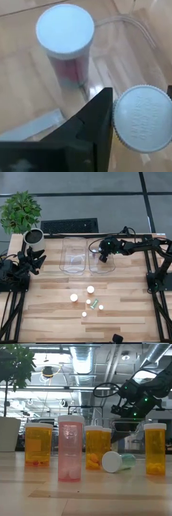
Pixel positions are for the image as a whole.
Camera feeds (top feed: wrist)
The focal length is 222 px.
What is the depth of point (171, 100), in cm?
8.9
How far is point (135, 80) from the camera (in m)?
0.169
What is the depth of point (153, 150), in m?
0.080
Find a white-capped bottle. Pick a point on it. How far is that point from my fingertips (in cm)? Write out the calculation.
Where the fingertips would meet: at (130, 94), depth ~ 10.9 cm
White-capped bottle: at (144, 117), depth ~ 8.4 cm
Ahead = object depth - fingertip depth = 8.4 - 10.9 = -2.5 cm
Right of the fingertips ~ 0.3 cm
Down from the fingertips ~ 0.5 cm
Total distance = sqrt(ahead**2 + right**2 + down**2) = sqrt((-2.5)**2 + 0.3**2 + 0.5**2) = 2.6 cm
